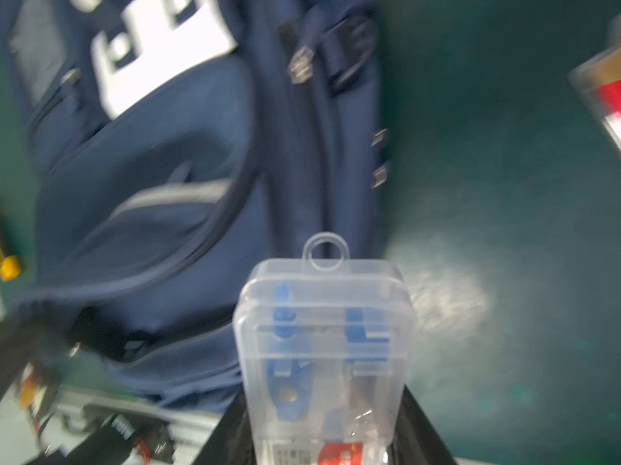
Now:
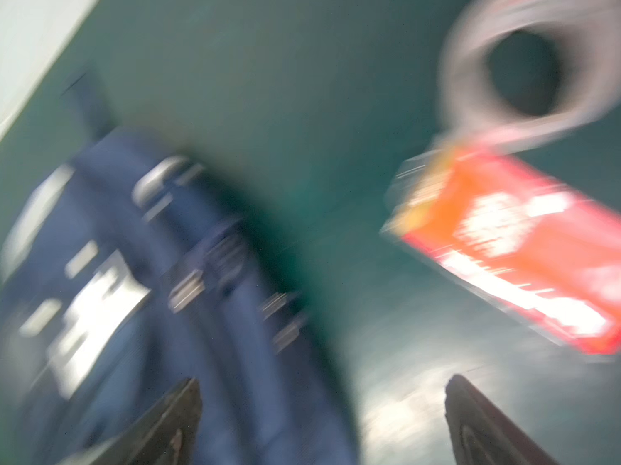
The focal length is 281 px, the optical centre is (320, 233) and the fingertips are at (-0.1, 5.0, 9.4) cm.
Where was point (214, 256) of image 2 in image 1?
[330, 41]
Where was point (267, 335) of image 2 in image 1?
[370, 163]
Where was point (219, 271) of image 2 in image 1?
[329, 63]
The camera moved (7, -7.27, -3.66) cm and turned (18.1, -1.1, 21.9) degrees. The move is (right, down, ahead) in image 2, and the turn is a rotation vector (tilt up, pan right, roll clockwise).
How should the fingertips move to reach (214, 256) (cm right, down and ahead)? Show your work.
Match in image 1: (330, 41)
Lens distortion: small
Corrected for the turn = (330, 41) rotated by (-18.1, 1.1, -21.9) degrees = (287, 157)
Parallax in y = 157 - 256 = -99 px
Pixels from centre = 157 - 233 = -76 px
Depth = (focal length × move down - pixels from centre × move ahead) / parallax = (281 × (-7.27) - (-76) × (-3.66)) / (-99) = (-2042.87 - 278.16) / (-99) = -2321.03 / (-99) = 23.4 cm
Right of the camera = (x - centre x) × depth / focal length = (214 - 320) × 23.4 / 281 = -8.8 cm
Down from the camera = (y - centre y) × depth / focal length = (256 - 233) × 23.4 / 281 = 1.9 cm
Offset = (right, down, depth) - fingertips = (-8.8, 1.9, 23.4) - (-0.1, 5.0, 9.4) = (-8.7, -3.1, 14.0) cm
If I closed now, would that point be between the fingertips? no
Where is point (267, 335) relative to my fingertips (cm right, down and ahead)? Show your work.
Match in image 1: (370, 163)
Lens distortion: small, but non-square pixels can throw off triangulation
Estimated depth ≈ 22.4 cm
Right of the camera ≈ -4.3 cm
Down from the camera ≈ 7.7 cm
Offset = (right, down, depth) - fingertips = (-4.3, 7.7, 22.4) - (-0.1, 5.0, 9.4) = (-4.2, 2.7, 13.0) cm
If I closed now, would that point be between the fingertips? no
